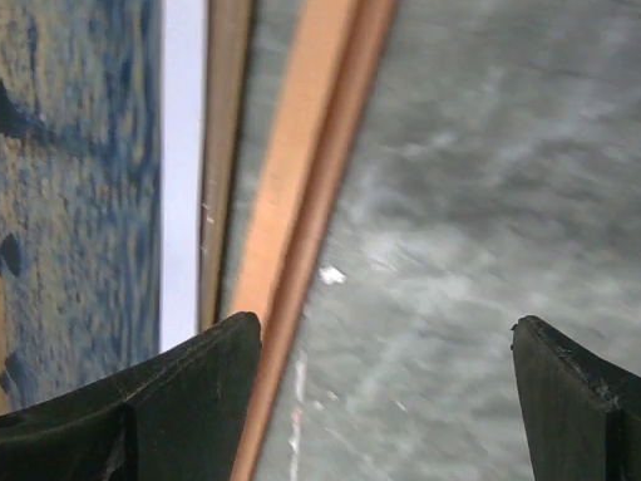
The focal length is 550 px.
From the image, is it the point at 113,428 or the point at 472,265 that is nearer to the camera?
the point at 113,428

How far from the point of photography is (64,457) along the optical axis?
70 mm

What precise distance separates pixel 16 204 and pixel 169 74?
94 millimetres

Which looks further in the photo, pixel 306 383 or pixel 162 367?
pixel 306 383

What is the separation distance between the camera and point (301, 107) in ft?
0.615

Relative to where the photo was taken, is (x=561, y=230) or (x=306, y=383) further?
(x=306, y=383)

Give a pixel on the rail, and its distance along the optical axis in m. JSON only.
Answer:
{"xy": [323, 196], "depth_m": 0.196}

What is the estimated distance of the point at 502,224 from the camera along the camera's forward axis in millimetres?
176

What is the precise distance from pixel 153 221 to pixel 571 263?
154mm

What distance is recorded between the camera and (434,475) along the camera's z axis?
0.721 feet

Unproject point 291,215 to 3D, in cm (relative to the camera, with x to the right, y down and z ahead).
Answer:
(-1.0, -0.9, 20.3)

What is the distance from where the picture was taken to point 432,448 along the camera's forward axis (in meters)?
0.216

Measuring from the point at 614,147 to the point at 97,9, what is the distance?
0.576 ft

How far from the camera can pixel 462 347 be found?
196 mm

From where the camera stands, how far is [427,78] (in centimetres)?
17.0

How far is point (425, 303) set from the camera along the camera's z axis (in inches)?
7.69

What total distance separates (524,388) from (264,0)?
0.466ft

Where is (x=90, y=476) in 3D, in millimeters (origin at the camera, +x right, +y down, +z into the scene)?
(-30, 31, 75)
